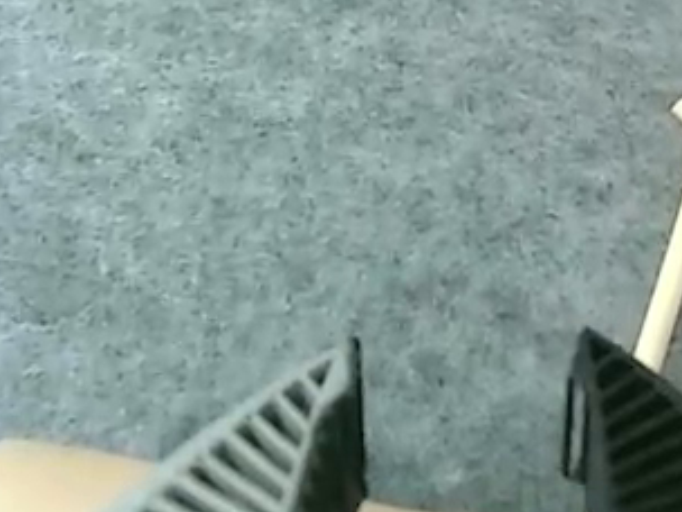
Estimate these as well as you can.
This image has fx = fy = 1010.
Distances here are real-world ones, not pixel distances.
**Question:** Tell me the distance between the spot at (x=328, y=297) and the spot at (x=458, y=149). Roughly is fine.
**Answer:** Around 4 centimeters, point to point.

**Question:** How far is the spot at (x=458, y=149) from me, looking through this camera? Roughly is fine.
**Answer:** Close to 21 centimeters.

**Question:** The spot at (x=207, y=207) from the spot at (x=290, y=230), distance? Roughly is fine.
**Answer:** Straight line: 2 centimeters.

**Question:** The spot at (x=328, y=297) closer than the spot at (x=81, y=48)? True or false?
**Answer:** true

